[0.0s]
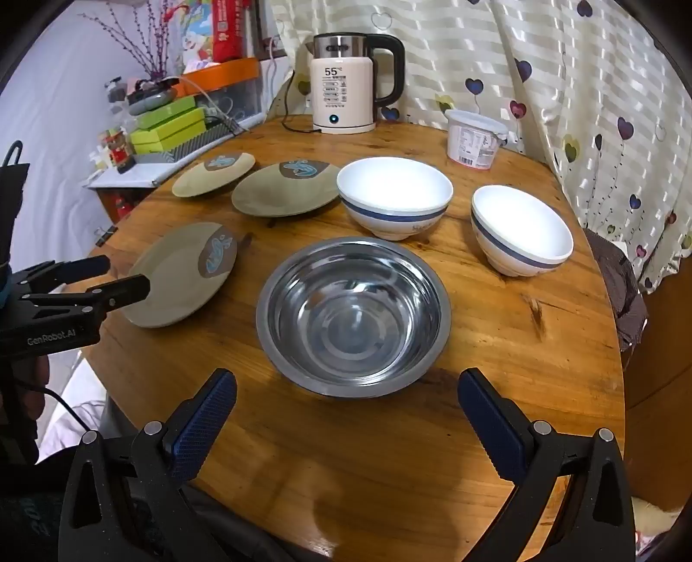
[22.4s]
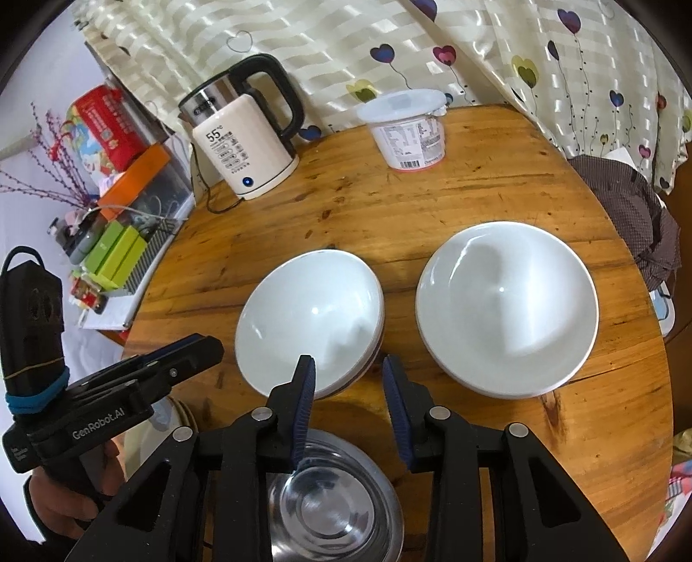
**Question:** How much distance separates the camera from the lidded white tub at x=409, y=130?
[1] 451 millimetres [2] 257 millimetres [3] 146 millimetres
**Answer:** [2] 257 millimetres

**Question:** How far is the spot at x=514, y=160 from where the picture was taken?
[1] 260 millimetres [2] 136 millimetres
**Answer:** [1] 260 millimetres

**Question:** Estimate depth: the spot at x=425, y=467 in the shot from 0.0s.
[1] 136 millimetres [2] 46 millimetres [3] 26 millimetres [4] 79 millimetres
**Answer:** [1] 136 millimetres

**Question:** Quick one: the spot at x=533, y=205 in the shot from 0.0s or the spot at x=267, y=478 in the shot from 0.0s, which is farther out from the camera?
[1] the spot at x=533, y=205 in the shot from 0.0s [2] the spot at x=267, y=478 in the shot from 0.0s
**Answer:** [1] the spot at x=533, y=205 in the shot from 0.0s

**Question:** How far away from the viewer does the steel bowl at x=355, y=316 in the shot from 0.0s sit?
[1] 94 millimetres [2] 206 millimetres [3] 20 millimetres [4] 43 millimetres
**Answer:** [2] 206 millimetres

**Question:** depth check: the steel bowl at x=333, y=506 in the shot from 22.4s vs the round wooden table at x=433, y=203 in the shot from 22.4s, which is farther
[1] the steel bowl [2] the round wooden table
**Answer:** [2] the round wooden table

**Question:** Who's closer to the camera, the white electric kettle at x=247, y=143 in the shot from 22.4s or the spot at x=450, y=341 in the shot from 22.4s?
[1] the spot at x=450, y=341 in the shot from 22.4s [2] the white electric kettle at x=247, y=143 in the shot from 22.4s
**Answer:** [1] the spot at x=450, y=341 in the shot from 22.4s

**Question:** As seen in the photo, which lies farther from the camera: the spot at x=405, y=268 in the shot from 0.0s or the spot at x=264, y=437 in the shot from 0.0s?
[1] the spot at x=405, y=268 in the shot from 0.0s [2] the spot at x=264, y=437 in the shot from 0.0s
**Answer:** [1] the spot at x=405, y=268 in the shot from 0.0s

